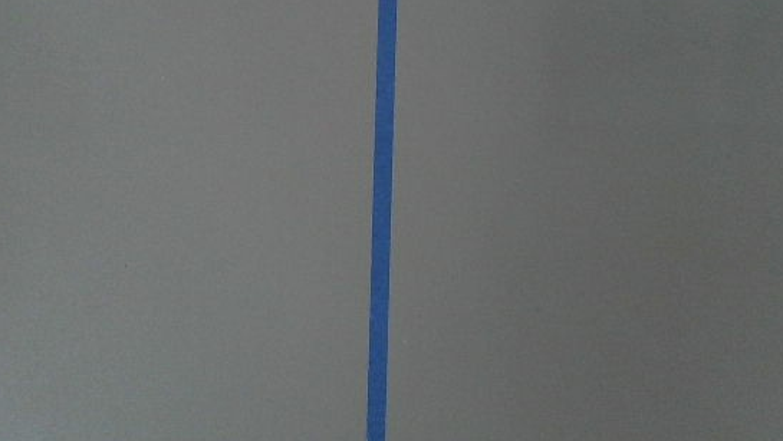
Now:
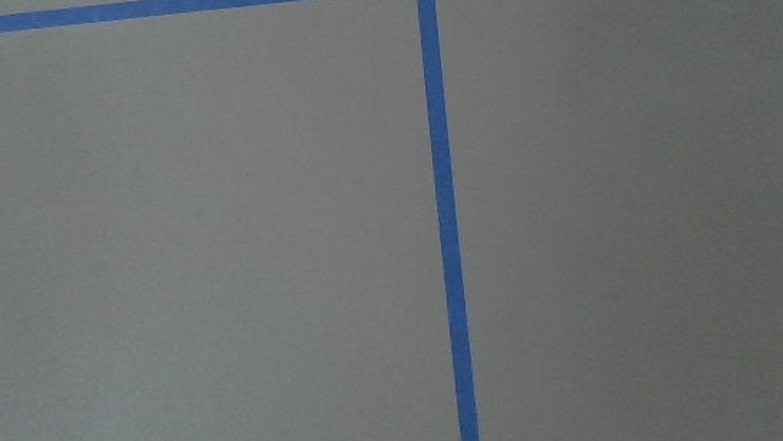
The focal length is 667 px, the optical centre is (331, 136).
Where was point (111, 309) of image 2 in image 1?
[15, 267]
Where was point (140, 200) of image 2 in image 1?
[60, 155]
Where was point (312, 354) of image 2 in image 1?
[224, 337]
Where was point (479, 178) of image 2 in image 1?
[419, 175]
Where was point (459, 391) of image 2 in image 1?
[371, 390]
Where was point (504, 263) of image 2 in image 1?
[434, 265]
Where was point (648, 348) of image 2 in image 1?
[567, 367]
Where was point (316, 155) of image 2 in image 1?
[254, 131]
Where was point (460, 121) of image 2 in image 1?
[408, 113]
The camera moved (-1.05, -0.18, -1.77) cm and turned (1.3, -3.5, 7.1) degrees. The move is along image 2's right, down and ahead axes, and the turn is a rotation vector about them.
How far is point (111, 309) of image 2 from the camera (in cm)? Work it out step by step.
Same point in image 1: (15, 267)
Lens distortion: small
Without the rotation = (15, 267) rotated by (-1.3, 3.5, -7.1) degrees = (81, 314)
Parallax in x = 81 - 111 = -30 px
Pixels from centre = 81 - 331 = -250 px
Depth = (focal length * move right - pixels from centre * move ahead) / parallax = (667 * (-1.05) - (-250) * (-1.77)) / (-30) = (-700.35 - 442.5) / (-30) = -1142.85 / (-30) = 38.1 cm
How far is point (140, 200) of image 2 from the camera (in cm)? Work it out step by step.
Same point in image 1: (60, 155)
Lens distortion: small
Without the rotation = (60, 155) rotated by (-1.3, 3.5, -7.1) degrees = (111, 200)
Parallax in x = 111 - 140 = -29 px
Pixels from centre = 111 - 331 = -220 px
Depth = (focal length * move right - pixels from centre * move ahead) / parallax = (667 * (-1.05) - (-220) * (-1.77)) / (-29) = (-700.35 - 389.4) / (-29) = -1089.75 / (-29) = 37.6 cm
